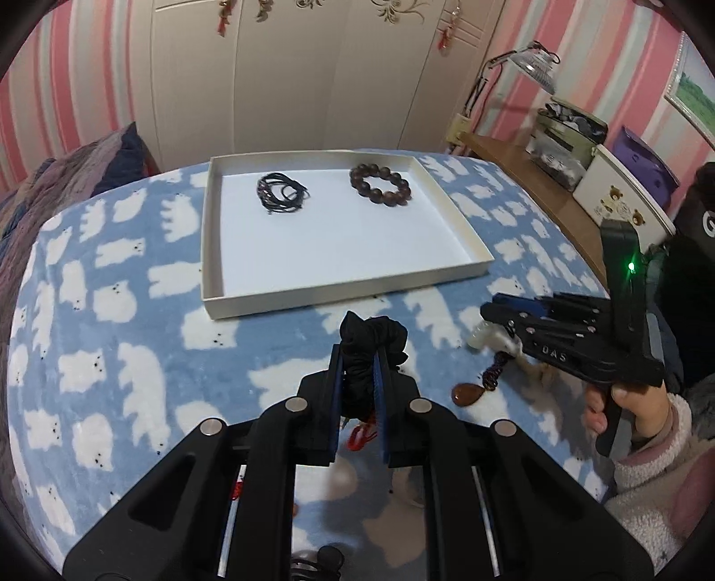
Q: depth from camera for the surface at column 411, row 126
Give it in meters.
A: about 1.206m
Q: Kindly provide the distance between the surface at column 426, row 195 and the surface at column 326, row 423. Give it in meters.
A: about 0.415m
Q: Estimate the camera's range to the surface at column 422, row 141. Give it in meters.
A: about 1.314m
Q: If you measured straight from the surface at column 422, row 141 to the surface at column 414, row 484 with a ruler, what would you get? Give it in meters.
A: about 1.499m
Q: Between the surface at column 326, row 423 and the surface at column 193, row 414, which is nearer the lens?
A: the surface at column 326, row 423
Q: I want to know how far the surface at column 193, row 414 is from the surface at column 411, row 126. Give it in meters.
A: about 1.427m
